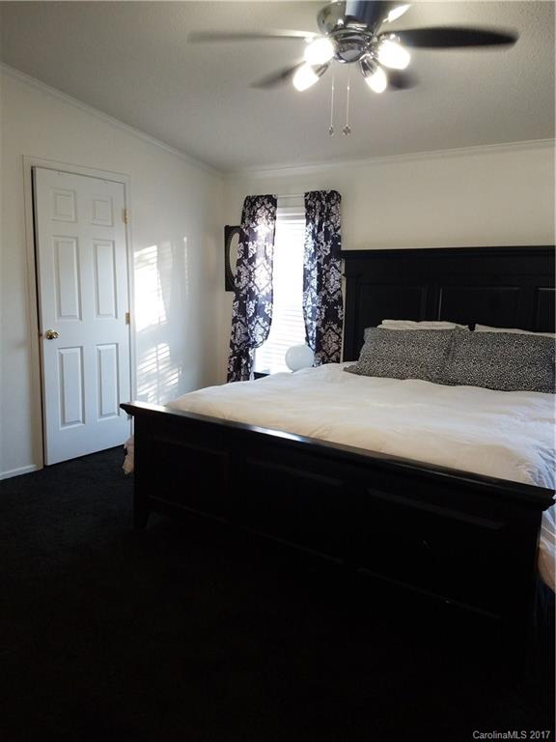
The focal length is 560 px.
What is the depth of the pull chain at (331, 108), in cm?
230.8
